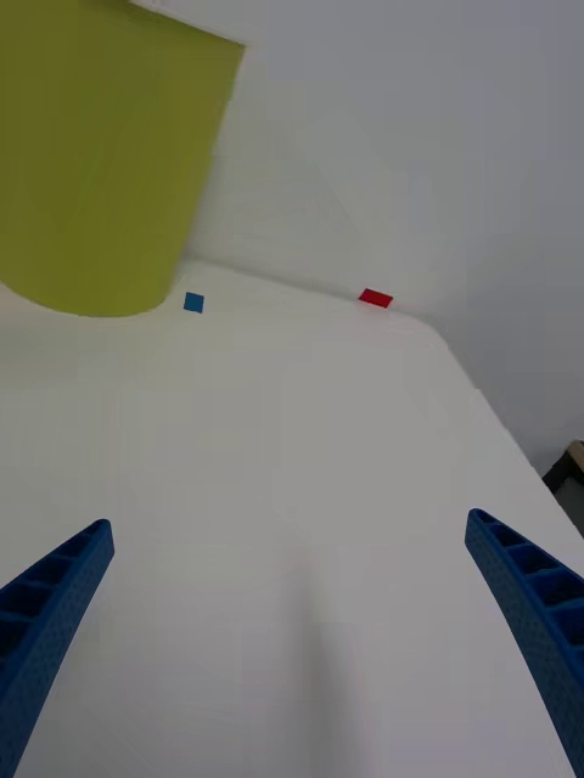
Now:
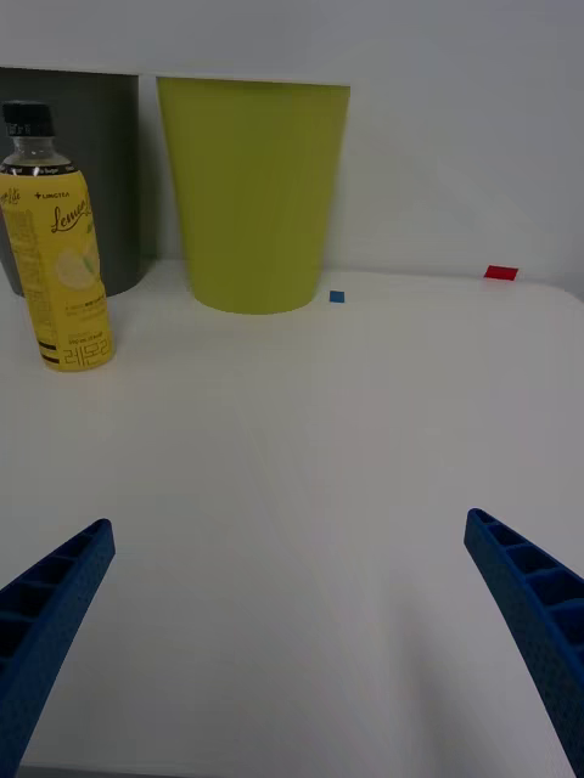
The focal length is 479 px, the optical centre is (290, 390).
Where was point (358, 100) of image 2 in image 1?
[252, 65]
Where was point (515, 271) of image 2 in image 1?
[389, 299]
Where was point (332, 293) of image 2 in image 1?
[189, 296]
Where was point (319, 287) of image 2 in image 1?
[175, 285]
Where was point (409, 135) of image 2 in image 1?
[305, 126]
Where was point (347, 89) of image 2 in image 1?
[240, 48]
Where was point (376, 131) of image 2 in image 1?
[269, 111]
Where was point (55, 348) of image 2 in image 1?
out of view
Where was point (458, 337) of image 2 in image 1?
[328, 377]
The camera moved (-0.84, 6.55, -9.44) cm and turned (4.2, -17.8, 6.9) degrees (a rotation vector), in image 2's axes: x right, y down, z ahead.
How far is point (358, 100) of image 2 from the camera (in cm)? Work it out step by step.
In image 1: (252, 65)
Lens distortion: small
Without the rotation = (252, 65) rotated by (-4.2, 17.8, -6.9) degrees = (365, 108)
Disparity in y = 108 - 100 = 8 px, too small to triangulate
Depth by eye ≈ 56.4 cm
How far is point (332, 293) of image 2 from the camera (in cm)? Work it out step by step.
In image 1: (189, 296)
Lens distortion: small
Without the rotation = (189, 296) rotated by (-4.2, 17.8, -6.9) degrees = (331, 337)
Disparity in y = 337 - 293 = 44 px
Pixels from centre = 337 - 390 = -53 px
Depth = (focal length · move down - pixels from centre · move ahead) / disparity = (479 · 6.55 - (-53) · (-9.44)) / 44 = (3137.45 - 500.32) / 44 = 2637.13 / 44 = 59.9 cm
